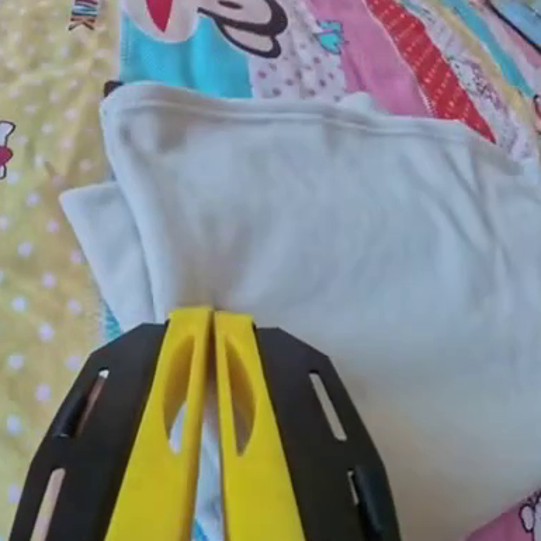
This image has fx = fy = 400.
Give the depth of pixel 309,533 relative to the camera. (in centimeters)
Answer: roughly 6.1cm
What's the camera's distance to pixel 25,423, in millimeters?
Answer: roughly 134mm
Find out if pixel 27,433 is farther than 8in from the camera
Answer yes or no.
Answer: no
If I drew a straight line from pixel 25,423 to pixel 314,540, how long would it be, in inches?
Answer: roughly 5.2in
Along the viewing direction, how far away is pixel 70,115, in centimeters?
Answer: roughly 21.5cm
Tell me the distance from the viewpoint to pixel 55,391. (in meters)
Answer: roughly 0.145m
